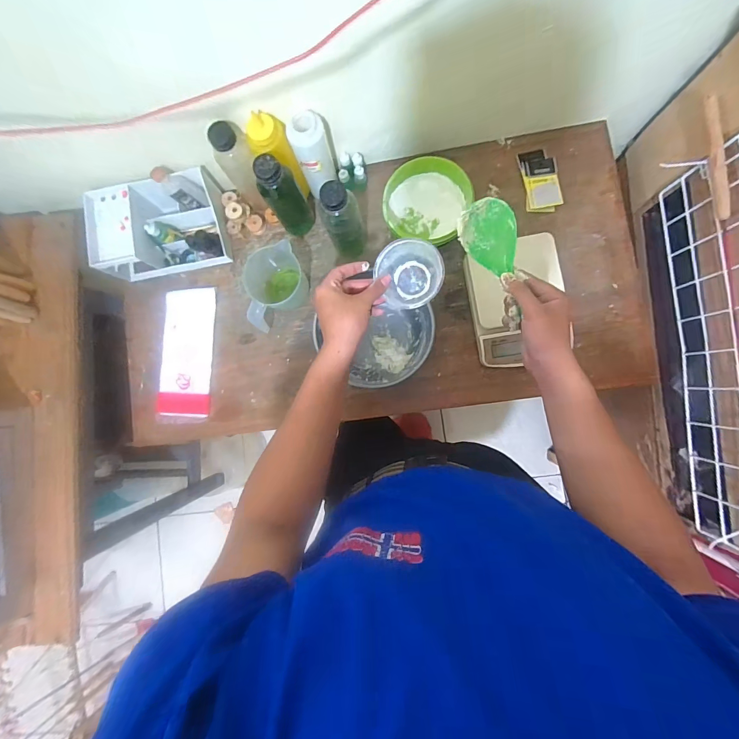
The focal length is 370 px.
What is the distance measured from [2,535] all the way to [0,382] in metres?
0.26

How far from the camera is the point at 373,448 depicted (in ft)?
3.74

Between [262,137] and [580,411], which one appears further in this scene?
[262,137]

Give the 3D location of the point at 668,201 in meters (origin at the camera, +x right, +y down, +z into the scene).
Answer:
(0.532, -0.300, 0.655)

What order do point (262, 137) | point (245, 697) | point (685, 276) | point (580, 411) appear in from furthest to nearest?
point (685, 276), point (262, 137), point (580, 411), point (245, 697)

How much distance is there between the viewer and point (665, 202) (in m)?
0.66

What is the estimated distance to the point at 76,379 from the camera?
2.217 feet

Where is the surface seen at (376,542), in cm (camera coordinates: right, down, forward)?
(0.5, 14.0, 30.2)

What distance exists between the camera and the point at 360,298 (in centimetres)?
50.6

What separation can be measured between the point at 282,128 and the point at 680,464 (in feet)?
3.03

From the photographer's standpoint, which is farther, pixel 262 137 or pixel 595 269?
pixel 595 269

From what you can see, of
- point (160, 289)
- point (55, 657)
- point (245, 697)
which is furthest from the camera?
point (55, 657)

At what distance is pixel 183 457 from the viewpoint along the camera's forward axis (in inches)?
43.98

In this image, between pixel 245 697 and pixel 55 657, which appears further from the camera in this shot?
pixel 55 657

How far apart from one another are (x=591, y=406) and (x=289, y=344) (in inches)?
20.12

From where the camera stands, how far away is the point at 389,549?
0.962 feet

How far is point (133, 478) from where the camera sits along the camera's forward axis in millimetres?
1287

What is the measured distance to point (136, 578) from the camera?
5.180ft

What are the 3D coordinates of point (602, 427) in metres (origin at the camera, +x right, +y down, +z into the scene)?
(0.270, 0.067, 0.431)

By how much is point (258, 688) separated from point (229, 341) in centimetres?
61.4

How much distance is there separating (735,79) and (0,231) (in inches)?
50.28

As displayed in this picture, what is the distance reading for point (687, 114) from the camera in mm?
598

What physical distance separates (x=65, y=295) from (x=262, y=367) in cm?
37.9
